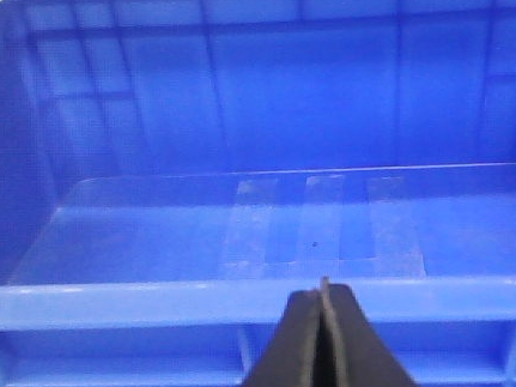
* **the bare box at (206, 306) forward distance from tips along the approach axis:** 29 millimetres
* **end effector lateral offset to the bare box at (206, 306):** left: 28 millimetres
